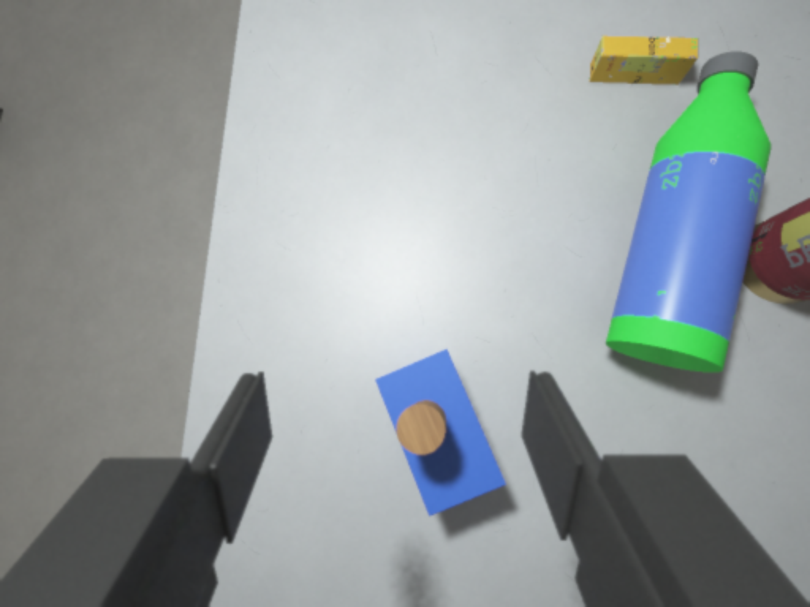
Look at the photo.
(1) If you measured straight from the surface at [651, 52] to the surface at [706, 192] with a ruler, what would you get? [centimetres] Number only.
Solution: 11.5
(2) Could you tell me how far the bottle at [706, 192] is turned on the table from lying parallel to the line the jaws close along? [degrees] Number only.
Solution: 72
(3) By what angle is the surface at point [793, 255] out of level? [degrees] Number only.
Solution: 90
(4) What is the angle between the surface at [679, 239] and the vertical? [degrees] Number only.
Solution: 60
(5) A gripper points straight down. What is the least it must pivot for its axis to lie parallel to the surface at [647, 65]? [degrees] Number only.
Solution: 1
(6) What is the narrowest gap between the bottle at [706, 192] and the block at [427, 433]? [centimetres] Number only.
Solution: 8.9
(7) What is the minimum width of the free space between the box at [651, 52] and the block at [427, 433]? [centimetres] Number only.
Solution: 22.1
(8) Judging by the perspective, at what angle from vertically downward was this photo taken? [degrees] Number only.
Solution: 12
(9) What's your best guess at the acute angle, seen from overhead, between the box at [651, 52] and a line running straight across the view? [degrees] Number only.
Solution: 7
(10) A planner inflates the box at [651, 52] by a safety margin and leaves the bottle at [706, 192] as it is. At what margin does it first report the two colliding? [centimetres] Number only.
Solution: 0.7
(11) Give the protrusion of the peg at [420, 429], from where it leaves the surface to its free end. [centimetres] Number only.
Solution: 4.5
